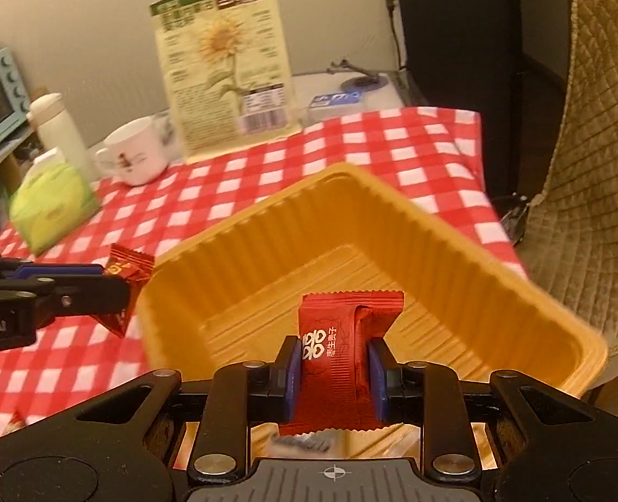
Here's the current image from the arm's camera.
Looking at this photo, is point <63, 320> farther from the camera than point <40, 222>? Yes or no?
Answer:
No
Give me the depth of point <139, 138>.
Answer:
543 mm.
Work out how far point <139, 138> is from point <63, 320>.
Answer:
~285 mm
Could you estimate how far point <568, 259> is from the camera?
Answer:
About 686 mm.
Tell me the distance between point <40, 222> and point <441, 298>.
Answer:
roughly 539 mm
